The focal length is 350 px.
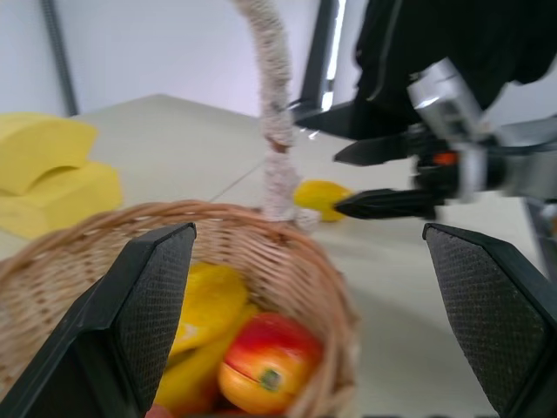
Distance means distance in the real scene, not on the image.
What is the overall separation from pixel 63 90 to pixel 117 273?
1051 millimetres

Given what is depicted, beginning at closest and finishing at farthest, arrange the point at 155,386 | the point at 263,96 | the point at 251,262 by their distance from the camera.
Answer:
the point at 155,386
the point at 263,96
the point at 251,262

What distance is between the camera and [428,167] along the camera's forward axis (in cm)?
24.9

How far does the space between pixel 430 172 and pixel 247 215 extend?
5.35 inches

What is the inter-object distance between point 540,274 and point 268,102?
0.153 m

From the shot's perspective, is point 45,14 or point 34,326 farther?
point 45,14

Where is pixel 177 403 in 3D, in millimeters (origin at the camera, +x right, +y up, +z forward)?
(-57, -110, 192)

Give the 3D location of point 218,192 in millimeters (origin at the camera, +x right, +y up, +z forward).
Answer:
(-83, 25, 477)

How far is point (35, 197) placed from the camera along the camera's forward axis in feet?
1.132

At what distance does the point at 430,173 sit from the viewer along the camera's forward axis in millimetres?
248

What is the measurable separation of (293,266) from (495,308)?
169mm

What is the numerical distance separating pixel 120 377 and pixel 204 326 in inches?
6.68

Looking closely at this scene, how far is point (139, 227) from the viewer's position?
0.257 meters

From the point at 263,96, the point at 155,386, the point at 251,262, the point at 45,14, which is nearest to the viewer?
the point at 155,386

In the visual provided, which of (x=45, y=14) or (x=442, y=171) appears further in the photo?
(x=45, y=14)

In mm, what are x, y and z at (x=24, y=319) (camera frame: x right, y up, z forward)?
(-165, -71, 220)

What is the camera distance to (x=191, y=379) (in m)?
0.201

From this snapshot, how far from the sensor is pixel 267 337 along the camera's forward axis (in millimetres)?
184

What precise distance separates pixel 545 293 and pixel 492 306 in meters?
0.011

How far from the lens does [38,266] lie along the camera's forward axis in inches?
8.74

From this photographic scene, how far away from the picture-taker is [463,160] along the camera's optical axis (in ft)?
0.769

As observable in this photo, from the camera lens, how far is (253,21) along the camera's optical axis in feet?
0.526

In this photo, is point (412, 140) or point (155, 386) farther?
point (412, 140)
